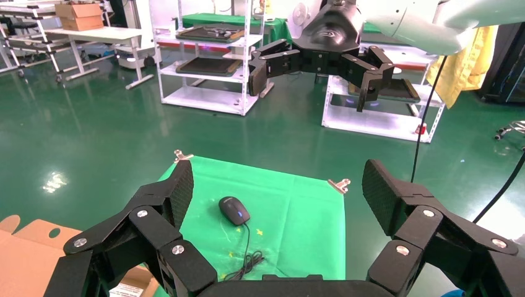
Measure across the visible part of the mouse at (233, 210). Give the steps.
Actual size ≈ 5.4 cm
Edges: (227, 217), (241, 203)
Size in the image = √((241 - 227)² + (217 - 203)²) = 20 px
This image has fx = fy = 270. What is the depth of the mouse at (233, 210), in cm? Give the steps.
Depth = focal length · actual size / size in the image = 270 · 5.4 / 20 = 72.9 cm
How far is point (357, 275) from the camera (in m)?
1.308
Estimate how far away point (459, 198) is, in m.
1.717
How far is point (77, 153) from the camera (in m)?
2.004
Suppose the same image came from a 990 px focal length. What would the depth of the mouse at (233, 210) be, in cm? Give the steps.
Depth = focal length · actual size / size in the image = 990 · 5.4 / 20 = 267.3 cm
